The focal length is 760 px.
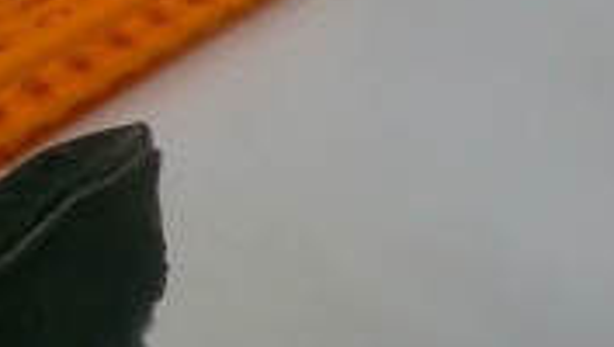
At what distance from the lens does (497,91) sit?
0.324m

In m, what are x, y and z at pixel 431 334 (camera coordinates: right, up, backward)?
(0.042, -0.054, -0.253)

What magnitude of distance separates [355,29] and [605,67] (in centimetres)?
13.1

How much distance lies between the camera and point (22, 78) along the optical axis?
0.359m

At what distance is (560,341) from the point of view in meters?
0.236

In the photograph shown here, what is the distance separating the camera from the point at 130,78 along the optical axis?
40.6 centimetres

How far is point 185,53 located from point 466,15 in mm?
149

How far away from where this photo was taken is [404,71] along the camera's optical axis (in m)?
0.352

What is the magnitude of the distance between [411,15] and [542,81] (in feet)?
0.292

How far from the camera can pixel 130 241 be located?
0.271 feet

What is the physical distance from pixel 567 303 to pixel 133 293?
0.637 ft

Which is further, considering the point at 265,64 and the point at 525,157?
the point at 265,64

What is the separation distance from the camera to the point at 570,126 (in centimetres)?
29.7

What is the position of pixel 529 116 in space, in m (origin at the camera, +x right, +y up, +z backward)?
(0.094, 0.024, -0.308)

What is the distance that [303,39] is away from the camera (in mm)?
392

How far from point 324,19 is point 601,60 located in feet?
0.491

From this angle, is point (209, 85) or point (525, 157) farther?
point (209, 85)

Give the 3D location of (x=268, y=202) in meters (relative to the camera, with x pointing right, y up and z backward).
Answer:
(-0.014, -0.011, -0.317)

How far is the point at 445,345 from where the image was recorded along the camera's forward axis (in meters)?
0.249

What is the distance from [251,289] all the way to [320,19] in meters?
0.169
